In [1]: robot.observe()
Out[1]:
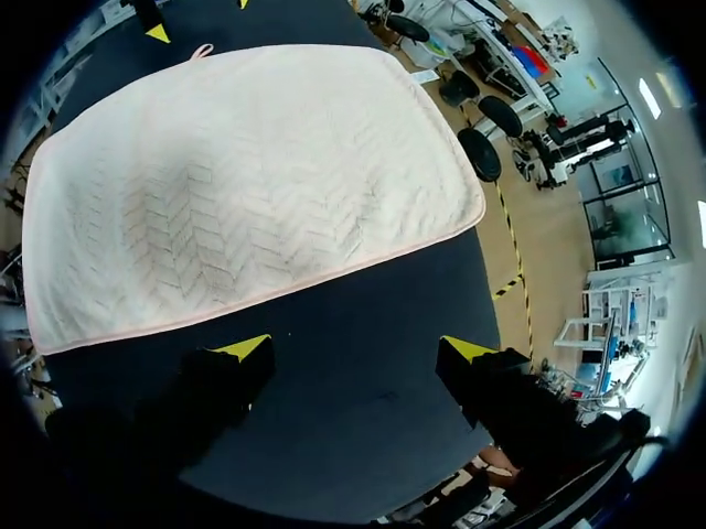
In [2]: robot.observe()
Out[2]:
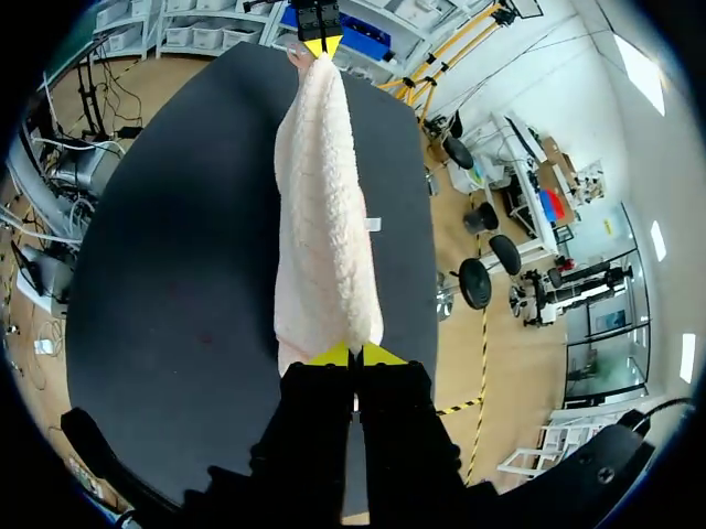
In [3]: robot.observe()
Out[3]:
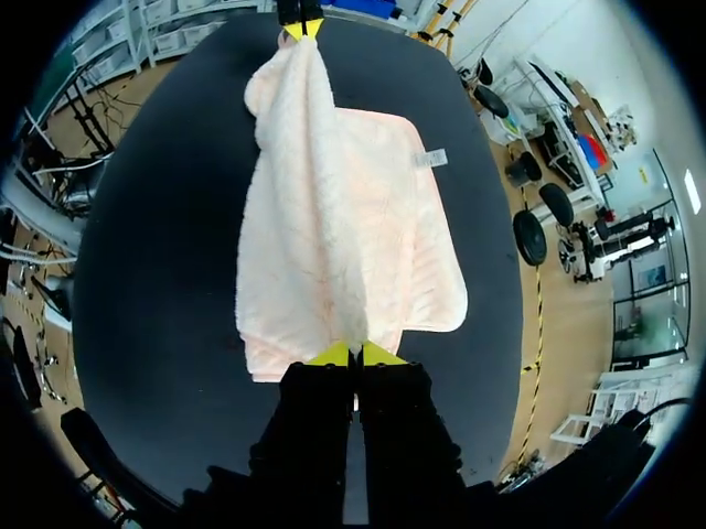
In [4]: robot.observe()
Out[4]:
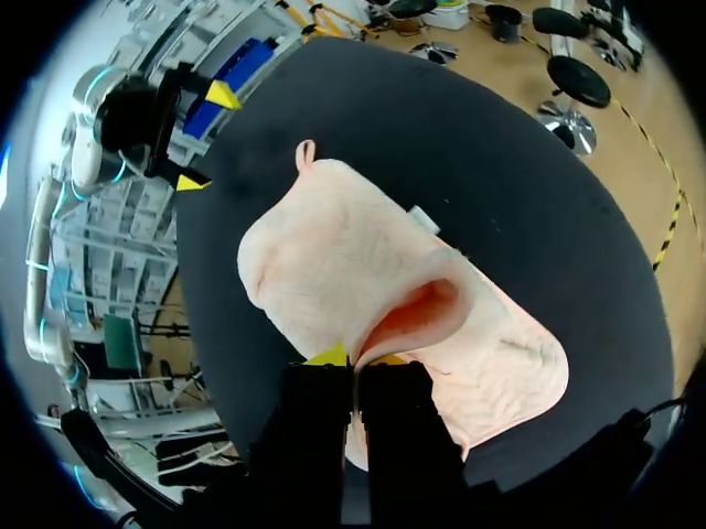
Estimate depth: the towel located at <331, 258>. 21.4 centimeters
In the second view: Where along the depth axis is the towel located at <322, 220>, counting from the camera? 12.7 centimeters
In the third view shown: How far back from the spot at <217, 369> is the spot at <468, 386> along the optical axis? 6.9 centimeters
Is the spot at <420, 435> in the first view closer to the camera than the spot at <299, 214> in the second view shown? no
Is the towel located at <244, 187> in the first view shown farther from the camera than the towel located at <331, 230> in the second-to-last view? yes
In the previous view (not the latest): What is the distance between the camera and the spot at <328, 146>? 13.8 centimeters
